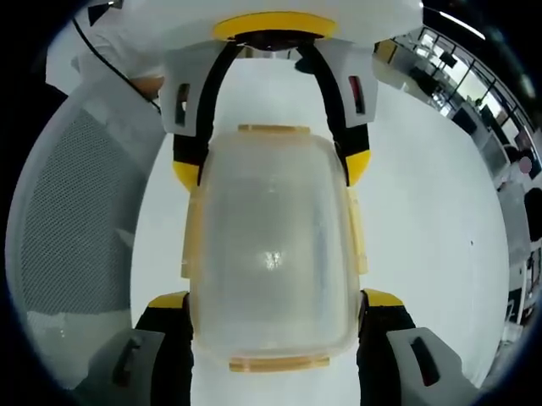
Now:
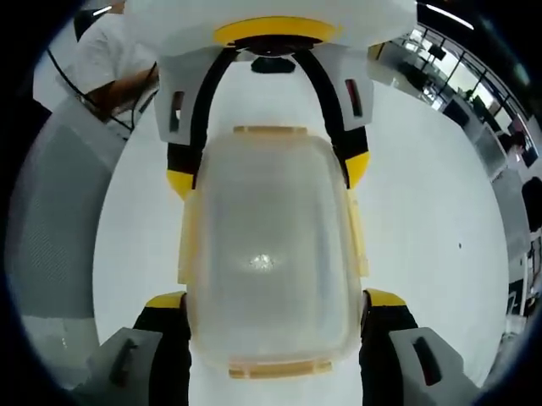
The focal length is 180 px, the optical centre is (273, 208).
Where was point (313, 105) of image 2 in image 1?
hidden
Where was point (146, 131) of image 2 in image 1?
hidden
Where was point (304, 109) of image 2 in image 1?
hidden
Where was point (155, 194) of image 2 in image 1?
hidden
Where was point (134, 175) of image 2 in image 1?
hidden
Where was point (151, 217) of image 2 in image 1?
hidden
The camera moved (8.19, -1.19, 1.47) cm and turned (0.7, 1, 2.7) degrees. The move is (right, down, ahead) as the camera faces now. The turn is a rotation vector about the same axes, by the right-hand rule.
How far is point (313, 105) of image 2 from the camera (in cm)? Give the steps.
Same point in image 1: hidden, so can't triangulate
Depth ≈ 27.4 cm
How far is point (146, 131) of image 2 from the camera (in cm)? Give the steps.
Same point in image 1: hidden, so can't triangulate
Depth ≈ 23.0 cm
